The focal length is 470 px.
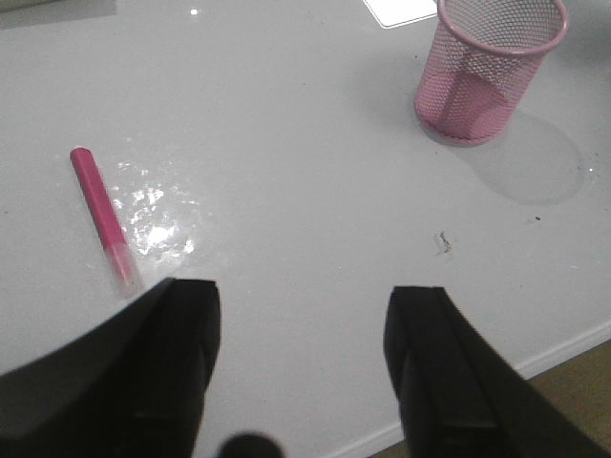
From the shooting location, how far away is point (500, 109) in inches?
13.97

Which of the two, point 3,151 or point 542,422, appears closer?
point 542,422

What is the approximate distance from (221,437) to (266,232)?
0.447 ft

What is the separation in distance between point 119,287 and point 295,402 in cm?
14.1

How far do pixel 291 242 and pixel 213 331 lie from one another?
232 mm

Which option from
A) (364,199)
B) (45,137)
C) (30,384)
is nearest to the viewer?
(30,384)

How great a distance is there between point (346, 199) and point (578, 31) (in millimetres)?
309

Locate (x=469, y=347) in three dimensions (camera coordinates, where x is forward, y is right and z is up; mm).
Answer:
(90, 31, -27)

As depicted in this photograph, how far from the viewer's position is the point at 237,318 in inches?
12.24

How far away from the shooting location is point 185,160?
376 millimetres

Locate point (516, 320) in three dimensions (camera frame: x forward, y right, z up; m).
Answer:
(0.314, 0.140, -0.075)

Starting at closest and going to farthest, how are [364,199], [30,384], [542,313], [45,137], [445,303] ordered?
[30,384]
[445,303]
[542,313]
[364,199]
[45,137]

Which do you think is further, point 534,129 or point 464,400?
point 534,129

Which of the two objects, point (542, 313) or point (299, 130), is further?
point (299, 130)

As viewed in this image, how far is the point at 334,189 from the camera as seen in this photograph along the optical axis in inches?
14.35

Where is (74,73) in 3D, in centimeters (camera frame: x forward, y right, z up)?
(42.3, -20.7, 12.0)

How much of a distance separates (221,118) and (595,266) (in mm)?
308

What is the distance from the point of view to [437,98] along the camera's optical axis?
0.369m

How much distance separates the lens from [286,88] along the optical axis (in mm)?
419

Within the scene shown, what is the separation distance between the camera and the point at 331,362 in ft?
0.976

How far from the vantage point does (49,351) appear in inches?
11.74

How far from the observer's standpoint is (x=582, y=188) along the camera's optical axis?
0.369 m

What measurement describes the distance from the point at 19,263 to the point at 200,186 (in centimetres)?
13.5
